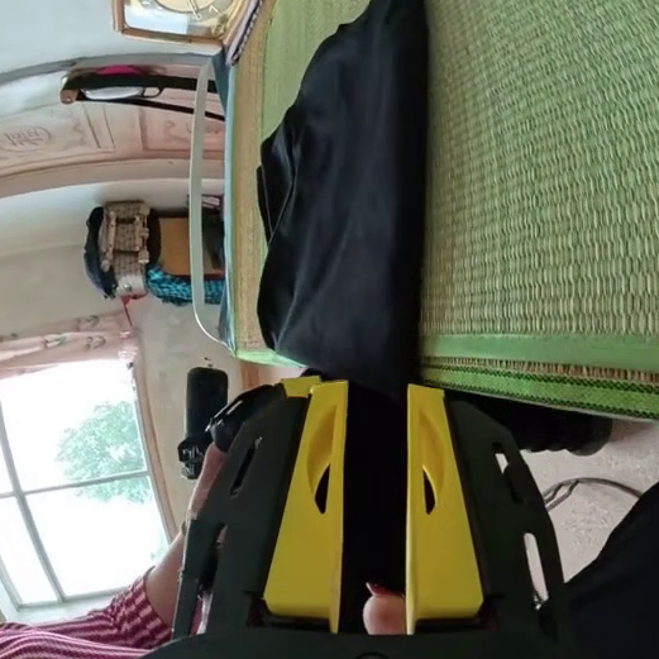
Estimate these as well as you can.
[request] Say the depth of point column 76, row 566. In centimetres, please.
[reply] 264.0
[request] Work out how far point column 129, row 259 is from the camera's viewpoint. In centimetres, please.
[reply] 209.2
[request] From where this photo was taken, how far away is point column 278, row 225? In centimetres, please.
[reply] 45.3
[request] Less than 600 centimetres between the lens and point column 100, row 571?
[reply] yes
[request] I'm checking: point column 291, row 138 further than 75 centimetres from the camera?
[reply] no
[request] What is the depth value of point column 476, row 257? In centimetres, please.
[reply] 19.7
